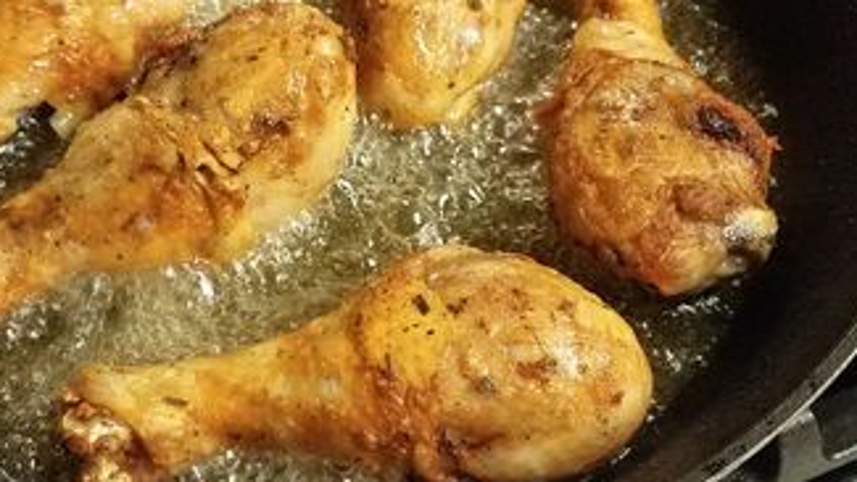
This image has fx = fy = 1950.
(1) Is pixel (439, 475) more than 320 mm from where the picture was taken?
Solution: yes
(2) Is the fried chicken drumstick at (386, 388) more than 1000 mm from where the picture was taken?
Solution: no
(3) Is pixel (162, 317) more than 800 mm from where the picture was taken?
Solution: no
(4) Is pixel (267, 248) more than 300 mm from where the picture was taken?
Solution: yes
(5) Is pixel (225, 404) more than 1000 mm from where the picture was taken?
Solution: no
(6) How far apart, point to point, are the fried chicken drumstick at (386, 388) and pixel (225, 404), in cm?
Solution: Somewhere around 4 cm.
